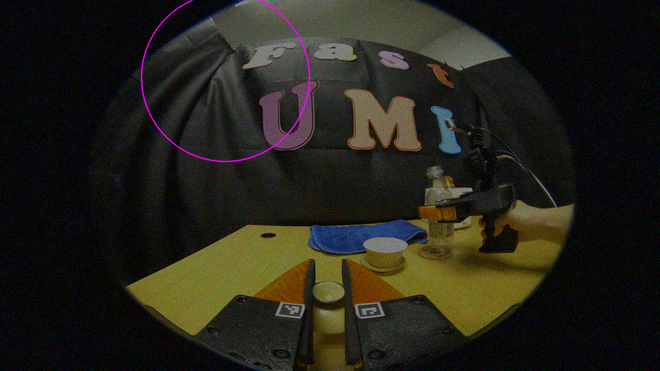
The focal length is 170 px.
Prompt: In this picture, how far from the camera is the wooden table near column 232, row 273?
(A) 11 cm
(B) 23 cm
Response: B

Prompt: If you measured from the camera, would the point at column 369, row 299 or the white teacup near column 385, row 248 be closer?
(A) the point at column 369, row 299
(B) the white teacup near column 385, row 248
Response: A

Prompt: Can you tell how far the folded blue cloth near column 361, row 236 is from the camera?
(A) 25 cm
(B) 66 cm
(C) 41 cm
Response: C

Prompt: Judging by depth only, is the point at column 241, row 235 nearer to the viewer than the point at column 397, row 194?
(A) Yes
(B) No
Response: A

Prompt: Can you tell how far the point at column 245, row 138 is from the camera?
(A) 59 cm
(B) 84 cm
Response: A

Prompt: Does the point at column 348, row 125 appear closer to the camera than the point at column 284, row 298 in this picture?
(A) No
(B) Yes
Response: A

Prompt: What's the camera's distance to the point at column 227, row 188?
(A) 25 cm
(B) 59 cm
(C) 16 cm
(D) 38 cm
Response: B

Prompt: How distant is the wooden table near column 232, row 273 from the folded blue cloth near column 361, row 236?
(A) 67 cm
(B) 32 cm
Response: B

